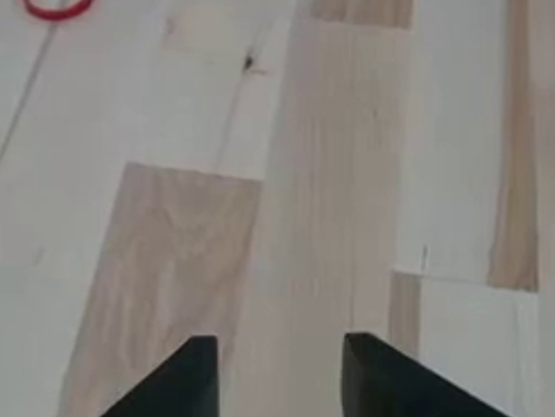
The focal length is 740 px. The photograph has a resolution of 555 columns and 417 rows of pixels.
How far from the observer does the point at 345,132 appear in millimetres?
253

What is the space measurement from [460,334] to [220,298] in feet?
0.23

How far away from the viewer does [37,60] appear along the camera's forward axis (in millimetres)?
265

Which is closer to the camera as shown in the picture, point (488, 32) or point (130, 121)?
point (130, 121)

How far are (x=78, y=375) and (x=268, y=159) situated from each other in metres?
0.09

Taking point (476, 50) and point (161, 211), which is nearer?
point (161, 211)

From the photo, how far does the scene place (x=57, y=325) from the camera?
21.4cm

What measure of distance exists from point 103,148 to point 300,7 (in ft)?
0.31

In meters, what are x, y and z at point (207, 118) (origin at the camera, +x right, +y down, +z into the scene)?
(-0.025, -0.031, 0.254)

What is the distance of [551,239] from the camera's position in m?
0.23

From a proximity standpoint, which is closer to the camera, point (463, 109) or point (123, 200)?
point (123, 200)

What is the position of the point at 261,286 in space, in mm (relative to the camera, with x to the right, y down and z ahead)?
(-5, 24, 222)

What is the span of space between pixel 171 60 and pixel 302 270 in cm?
9.6

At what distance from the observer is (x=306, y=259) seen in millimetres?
228

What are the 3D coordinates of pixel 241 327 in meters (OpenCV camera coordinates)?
(-0.011, 0.035, 0.216)

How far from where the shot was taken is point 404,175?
0.24 m

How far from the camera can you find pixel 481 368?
0.21 meters

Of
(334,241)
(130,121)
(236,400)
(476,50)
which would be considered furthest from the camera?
(476,50)

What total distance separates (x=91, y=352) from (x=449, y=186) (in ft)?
0.41

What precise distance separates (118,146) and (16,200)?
3.8 centimetres

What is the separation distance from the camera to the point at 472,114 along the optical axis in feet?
0.85

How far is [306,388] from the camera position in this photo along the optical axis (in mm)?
207

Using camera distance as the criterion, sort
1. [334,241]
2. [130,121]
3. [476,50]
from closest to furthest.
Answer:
1. [334,241]
2. [130,121]
3. [476,50]
